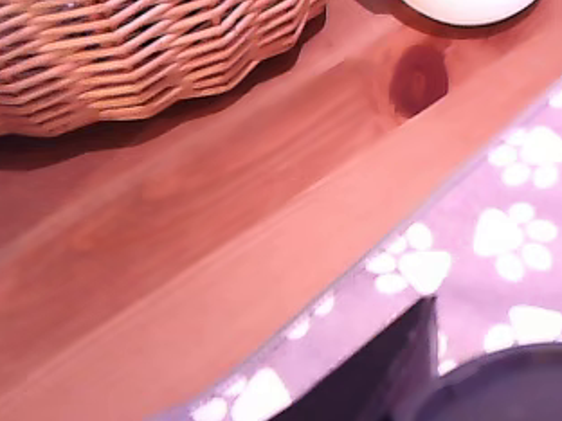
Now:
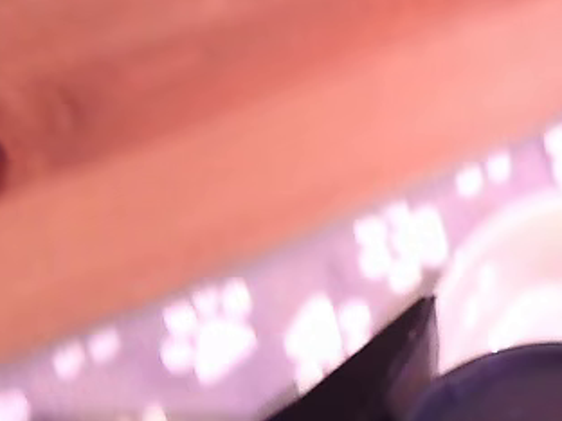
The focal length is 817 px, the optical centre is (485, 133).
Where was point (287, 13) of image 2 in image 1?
out of view
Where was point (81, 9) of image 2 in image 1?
out of view
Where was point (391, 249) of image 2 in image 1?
out of view
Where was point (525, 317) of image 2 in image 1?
out of view
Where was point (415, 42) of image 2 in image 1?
out of view
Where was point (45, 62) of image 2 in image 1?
out of view
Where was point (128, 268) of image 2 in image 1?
out of view
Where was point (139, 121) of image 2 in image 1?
out of view
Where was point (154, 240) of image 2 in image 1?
out of view
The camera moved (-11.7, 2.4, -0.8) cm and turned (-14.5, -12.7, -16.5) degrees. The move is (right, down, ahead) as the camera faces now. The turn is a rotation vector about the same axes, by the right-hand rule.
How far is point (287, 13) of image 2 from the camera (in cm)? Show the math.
Same point in image 1: out of view, so can't triangulate
Estimated depth ~ 32.5 cm
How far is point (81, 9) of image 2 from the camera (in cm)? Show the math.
Same point in image 1: out of view, so can't triangulate
Estimated depth ~ 33.2 cm
